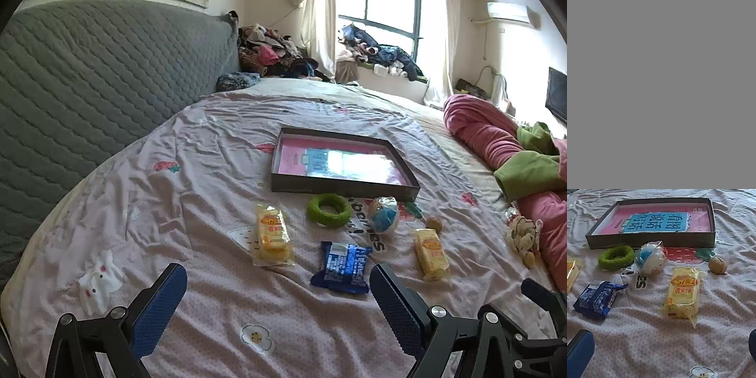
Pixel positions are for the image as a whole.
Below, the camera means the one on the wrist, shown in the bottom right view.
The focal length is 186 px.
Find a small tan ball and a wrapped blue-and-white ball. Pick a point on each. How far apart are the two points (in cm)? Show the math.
Small tan ball: pixel (718, 265), depth ≈ 30.2 cm
Wrapped blue-and-white ball: pixel (651, 259), depth ≈ 28.6 cm
Offset across the image ≈ 10.9 cm
Depth offset = 30.2 - 28.6 = 1.6 cm
Straight-line distance = sqrt(offset across the image^2 + depth offset^2) = sqrt(10.9^2 + 1.6^2) = 11.0 cm
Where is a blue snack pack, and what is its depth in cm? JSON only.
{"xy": [598, 296], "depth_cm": 25.6}
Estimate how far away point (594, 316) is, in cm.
24.8
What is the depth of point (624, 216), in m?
0.528
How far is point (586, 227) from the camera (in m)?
0.501
